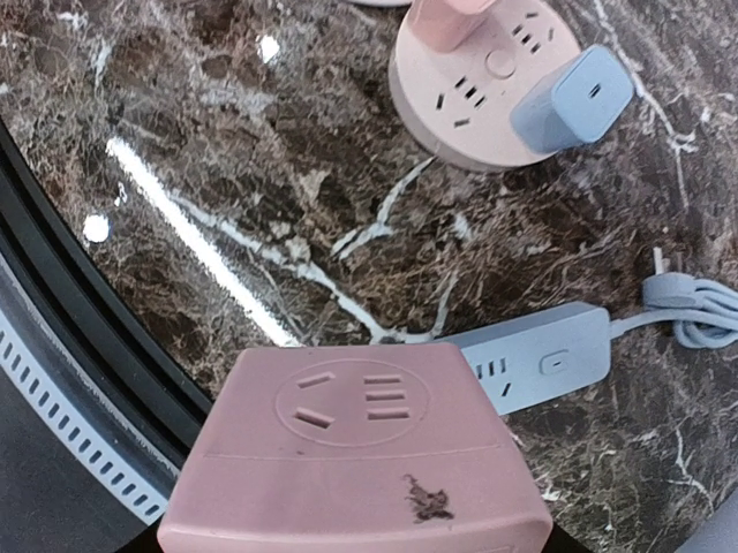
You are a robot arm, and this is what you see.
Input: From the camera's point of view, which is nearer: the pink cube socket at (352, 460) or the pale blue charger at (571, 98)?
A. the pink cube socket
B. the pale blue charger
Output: A
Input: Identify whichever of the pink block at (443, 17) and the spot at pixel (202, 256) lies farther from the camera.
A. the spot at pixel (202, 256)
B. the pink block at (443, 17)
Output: A
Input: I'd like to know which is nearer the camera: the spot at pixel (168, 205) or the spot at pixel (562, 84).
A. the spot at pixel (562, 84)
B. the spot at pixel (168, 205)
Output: A
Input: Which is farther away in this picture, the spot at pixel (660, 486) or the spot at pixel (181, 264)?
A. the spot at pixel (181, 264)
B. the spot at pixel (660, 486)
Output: B
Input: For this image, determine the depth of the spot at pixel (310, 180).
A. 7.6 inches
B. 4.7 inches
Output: A
